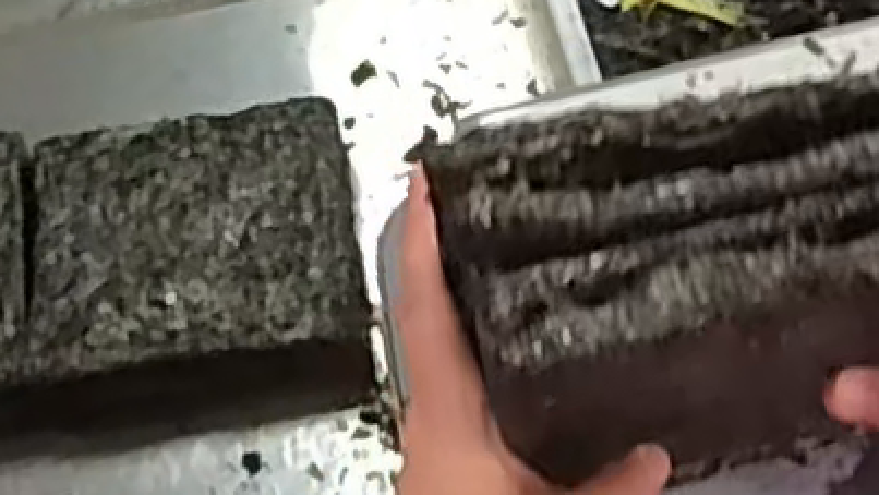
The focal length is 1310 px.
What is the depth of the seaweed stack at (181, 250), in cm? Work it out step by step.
Edges: (30, 255), (363, 257)
Physical size ≈ 21.5 cm
Size in pixels = sqrt((363 - 30)^2 + (257 - 255)^2) = 333 px
Depth = focal length * physical size / size in pixels = 1310 * 21.5 / 333 = 84.6 cm
